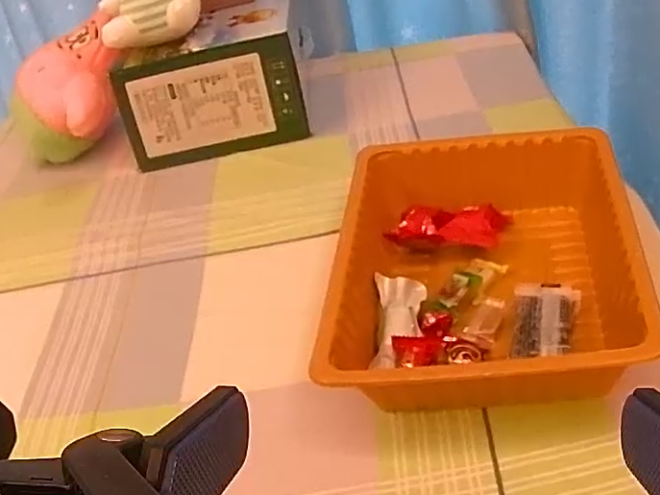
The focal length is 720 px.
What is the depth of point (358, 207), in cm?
55.5
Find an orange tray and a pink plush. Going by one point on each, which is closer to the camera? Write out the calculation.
Orange tray: at (573, 232), depth: about 60.3 cm
Pink plush: at (61, 106), depth: about 75.6 cm
Depths: 60.3 < 75.6
Answer: orange tray
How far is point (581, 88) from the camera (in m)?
1.089
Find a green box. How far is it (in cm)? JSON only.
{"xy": [215, 92], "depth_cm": 73.3}
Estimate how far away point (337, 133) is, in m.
0.782
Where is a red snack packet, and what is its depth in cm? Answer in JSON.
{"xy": [424, 223], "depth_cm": 58.2}
